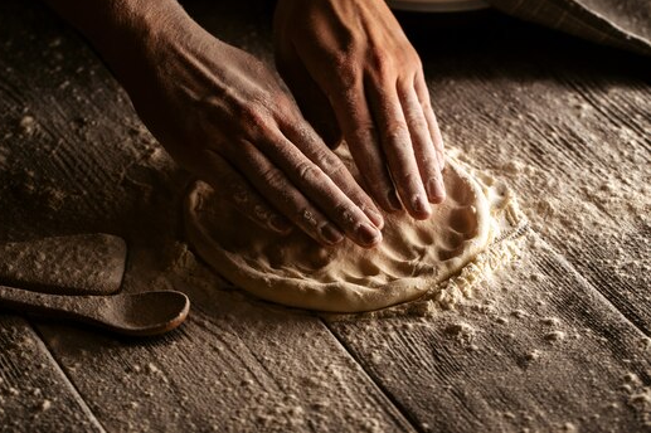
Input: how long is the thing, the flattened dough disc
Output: Along its longest axis, the flattened dough disc measures 8.2 inches.
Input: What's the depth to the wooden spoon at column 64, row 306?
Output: The wooden spoon at column 64, row 306 has a depth from the camera of 43.7 inches.
